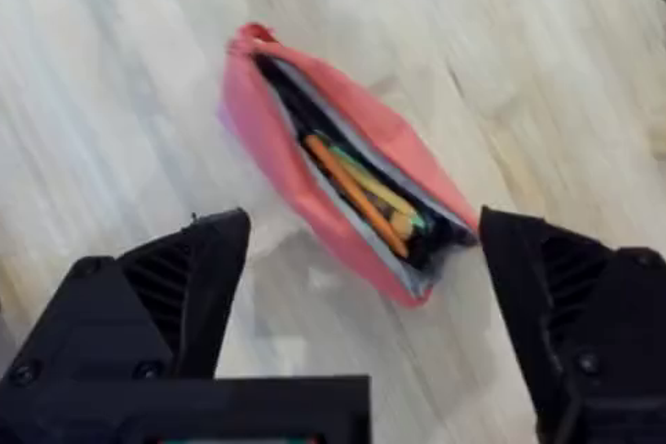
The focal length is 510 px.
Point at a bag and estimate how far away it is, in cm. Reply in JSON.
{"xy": [345, 160], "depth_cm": 37.7}
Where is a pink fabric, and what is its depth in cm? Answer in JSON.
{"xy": [250, 112], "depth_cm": 34.2}
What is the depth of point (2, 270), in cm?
39.6
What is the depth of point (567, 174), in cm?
43.1
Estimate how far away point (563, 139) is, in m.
0.431
